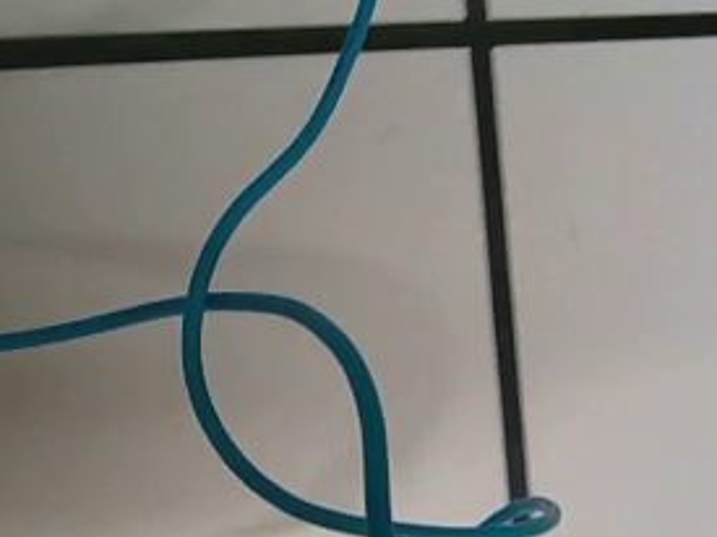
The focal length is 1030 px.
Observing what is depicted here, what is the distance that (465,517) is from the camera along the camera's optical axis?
0.149 metres

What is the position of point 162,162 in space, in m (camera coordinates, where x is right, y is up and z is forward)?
(-0.025, 0.013, 0.132)

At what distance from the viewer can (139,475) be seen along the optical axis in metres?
0.132

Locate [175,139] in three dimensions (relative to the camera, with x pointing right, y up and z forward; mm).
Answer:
(-23, 16, 132)

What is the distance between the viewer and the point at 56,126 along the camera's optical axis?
0.415ft

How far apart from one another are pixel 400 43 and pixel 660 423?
7.2 centimetres

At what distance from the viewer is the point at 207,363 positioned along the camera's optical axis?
13.4cm

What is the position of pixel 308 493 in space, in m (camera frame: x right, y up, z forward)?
(-0.007, -0.031, 0.140)

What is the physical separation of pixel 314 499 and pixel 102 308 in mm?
39

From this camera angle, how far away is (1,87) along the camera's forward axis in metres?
0.124

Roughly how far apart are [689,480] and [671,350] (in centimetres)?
2.2

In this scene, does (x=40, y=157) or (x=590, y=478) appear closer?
(x=40, y=157)

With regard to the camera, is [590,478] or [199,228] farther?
[590,478]

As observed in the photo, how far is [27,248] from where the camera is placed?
0.126 metres

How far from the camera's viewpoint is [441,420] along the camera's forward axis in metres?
0.148

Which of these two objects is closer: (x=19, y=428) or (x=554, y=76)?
(x=19, y=428)

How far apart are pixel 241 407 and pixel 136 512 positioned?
19mm

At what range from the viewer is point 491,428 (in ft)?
0.495

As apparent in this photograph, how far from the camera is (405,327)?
14.5 centimetres

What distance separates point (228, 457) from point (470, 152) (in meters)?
0.055

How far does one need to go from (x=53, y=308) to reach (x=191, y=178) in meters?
0.024
